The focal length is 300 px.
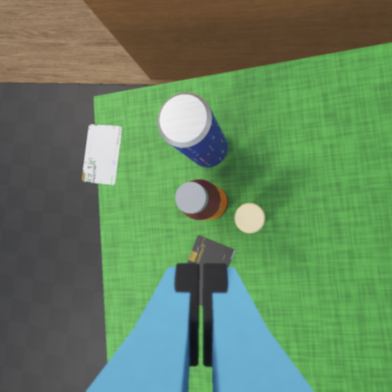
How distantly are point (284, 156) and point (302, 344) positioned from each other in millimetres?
234

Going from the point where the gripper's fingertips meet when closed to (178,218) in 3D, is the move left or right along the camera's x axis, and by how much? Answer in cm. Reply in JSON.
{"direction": "left", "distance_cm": 2.5}

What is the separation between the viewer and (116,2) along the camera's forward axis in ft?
2.600

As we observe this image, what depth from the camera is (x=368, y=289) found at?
360mm

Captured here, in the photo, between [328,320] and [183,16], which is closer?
[328,320]

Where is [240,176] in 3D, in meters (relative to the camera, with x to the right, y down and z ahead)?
(0.059, -0.025, 0.402)

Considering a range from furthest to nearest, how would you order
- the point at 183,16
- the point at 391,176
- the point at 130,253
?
the point at 183,16, the point at 130,253, the point at 391,176

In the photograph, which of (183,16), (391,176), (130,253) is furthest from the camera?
(183,16)

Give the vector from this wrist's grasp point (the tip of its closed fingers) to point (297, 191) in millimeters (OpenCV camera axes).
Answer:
(127, -33, 291)

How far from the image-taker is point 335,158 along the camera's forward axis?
1.237ft

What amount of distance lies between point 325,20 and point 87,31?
1.033 metres

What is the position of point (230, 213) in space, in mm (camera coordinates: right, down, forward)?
(46, 24, 402)

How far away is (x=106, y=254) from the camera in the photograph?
0.438 meters

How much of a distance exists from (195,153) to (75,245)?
0.252 metres

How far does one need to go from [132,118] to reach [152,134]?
4.1cm

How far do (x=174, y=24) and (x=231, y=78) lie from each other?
55.9cm

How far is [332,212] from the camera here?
14.73 inches

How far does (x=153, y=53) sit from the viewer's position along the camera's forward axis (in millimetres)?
1038

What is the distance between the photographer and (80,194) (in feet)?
1.488

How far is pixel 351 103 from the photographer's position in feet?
1.237

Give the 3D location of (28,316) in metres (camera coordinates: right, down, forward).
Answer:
(-0.254, 0.182, 0.461)

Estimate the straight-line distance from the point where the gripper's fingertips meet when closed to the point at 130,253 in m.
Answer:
0.353

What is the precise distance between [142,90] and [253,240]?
264mm

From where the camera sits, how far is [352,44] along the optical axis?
857mm

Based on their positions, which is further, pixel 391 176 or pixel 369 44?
pixel 369 44

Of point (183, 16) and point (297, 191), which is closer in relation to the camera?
point (297, 191)

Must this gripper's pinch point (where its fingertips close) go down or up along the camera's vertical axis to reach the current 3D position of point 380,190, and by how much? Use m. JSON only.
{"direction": "up", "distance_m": 0.034}
